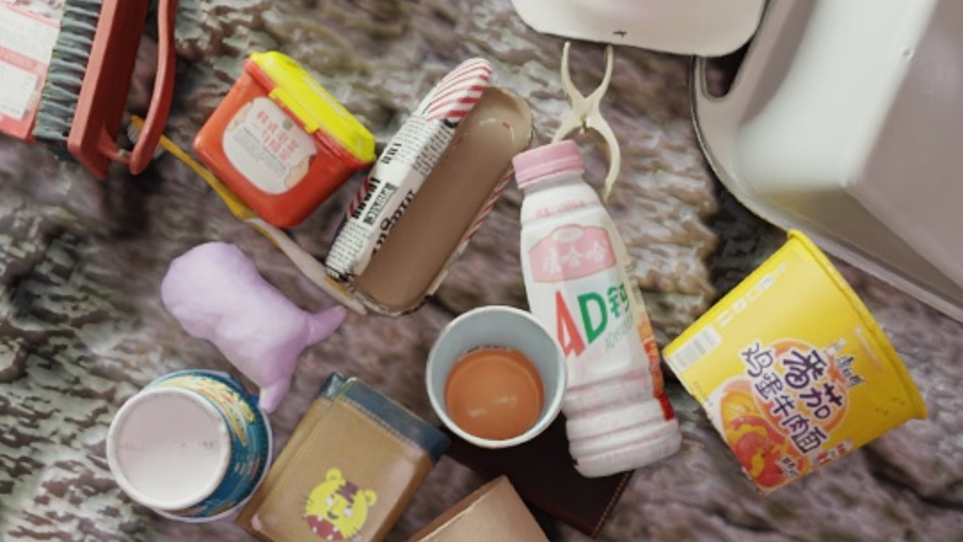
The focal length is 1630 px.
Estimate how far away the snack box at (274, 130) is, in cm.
99.2
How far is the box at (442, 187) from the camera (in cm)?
98.9
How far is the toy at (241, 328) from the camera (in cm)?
100.8
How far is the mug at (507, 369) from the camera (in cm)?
95.5
